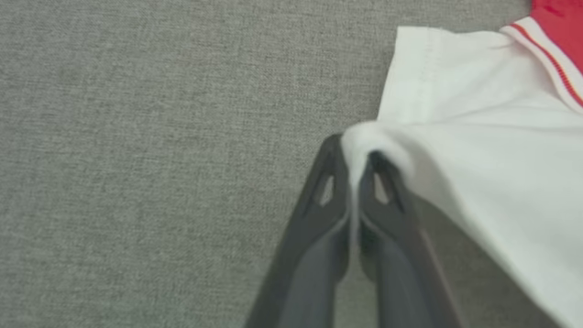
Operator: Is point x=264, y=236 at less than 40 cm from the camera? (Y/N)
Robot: Y
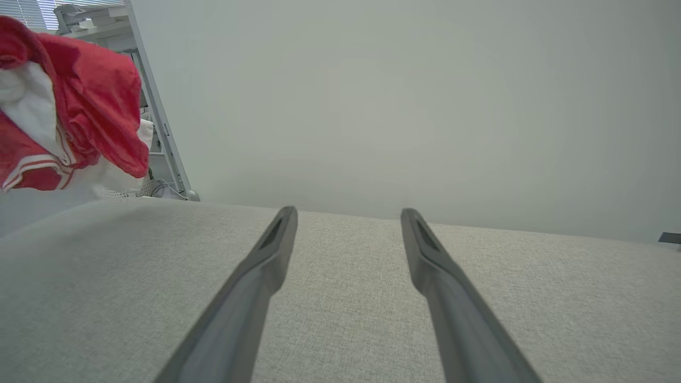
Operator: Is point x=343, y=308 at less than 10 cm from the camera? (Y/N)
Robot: N
